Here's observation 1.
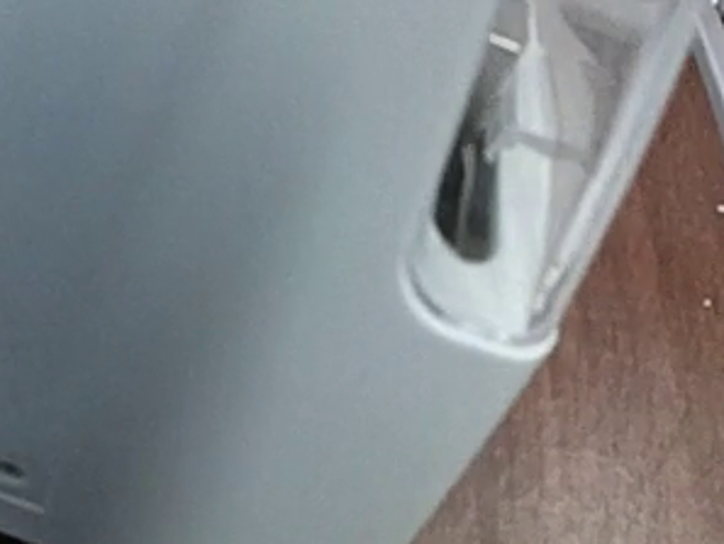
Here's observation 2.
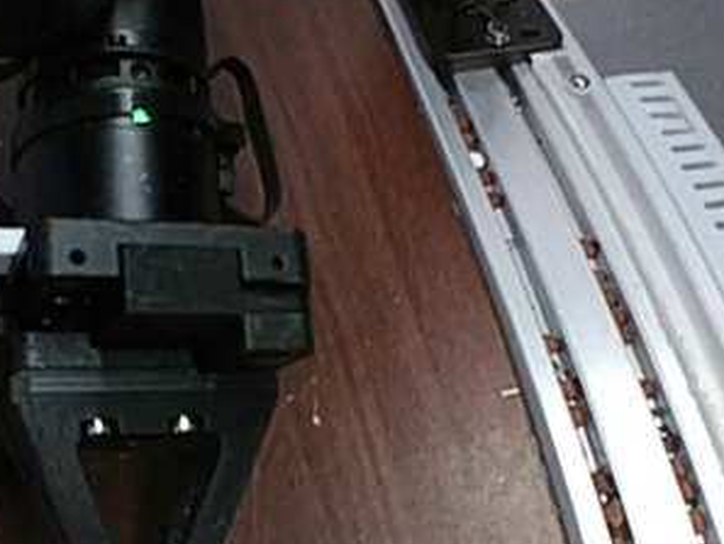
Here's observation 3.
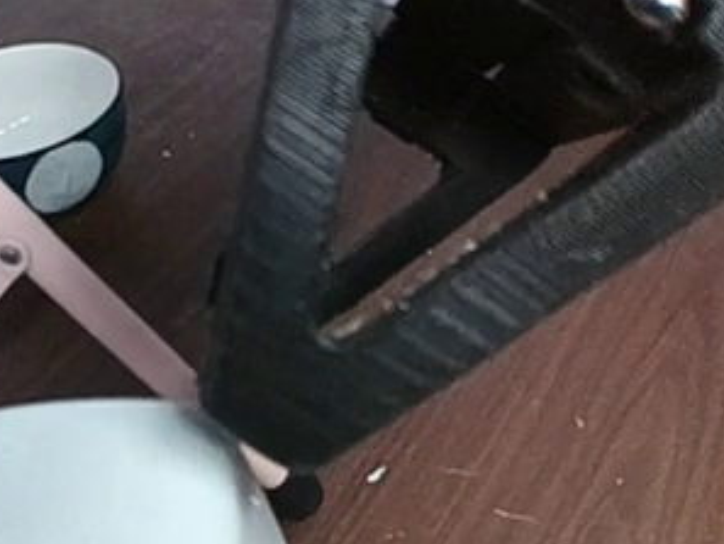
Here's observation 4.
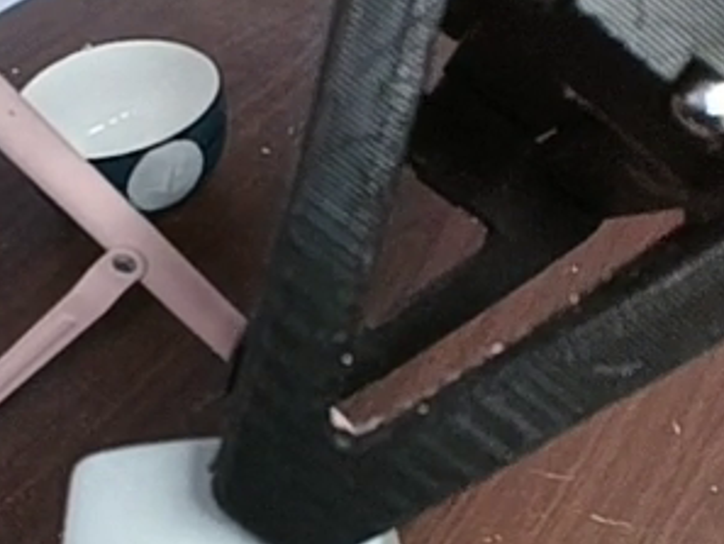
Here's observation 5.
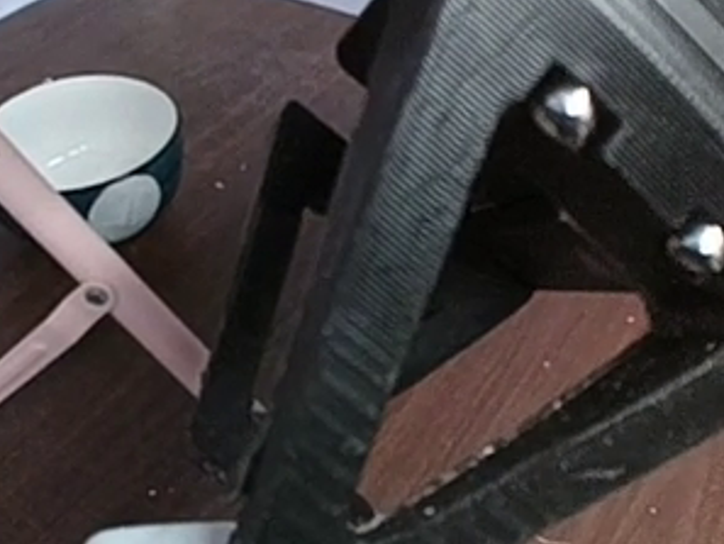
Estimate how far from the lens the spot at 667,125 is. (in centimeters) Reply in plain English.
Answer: The distance from the camera to the spot at 667,125 is 7.7 cm.
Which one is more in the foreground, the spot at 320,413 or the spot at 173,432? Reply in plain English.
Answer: Of the two, the spot at 320,413 and the spot at 173,432, the one nearest the camera is the spot at 320,413.
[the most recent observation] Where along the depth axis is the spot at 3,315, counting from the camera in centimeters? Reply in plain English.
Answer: Along the camera's viewing axis, the spot at 3,315 is 38.8 cm out.
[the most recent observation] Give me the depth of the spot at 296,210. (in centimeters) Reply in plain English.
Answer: The depth of the spot at 296,210 is 16.5 cm.
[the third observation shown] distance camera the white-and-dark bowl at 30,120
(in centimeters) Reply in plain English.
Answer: The white-and-dark bowl at 30,120 lies at roughly 42.9 cm from the camera.
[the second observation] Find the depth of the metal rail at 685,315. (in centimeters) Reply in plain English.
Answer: The distance between the camera and the metal rail at 685,315 comes out to 29.9 cm.
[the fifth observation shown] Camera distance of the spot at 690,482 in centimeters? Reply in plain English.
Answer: The spot at 690,482 appears at a camera distance of 34.7 cm.
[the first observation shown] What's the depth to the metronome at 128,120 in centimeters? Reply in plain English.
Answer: The z-distance from the camera to the metronome at 128,120 is 5.5 cm.
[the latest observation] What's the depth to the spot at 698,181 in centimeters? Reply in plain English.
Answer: The spot at 698,181 sits 7.9 cm from the camera.
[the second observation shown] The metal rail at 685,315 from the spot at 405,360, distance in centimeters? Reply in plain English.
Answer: A straight line from the metal rail at 685,315 to the spot at 405,360 would be 11.0 cm long.
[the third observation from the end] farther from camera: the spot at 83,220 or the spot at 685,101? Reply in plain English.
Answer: Of the two, the spot at 83,220 and the spot at 685,101, the farther is the spot at 83,220.
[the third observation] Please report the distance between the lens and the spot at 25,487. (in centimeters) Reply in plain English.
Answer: From the look of it, the spot at 25,487 is 8.4 cm from the camera.
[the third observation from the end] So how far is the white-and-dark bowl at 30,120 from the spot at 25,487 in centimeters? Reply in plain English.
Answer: The segment joining the white-and-dark bowl at 30,120 and the spot at 25,487 has a length of 39.0 cm.
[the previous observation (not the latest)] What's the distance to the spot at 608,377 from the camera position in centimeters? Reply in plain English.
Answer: From the lens, the spot at 608,377 is about 8.0 cm away.
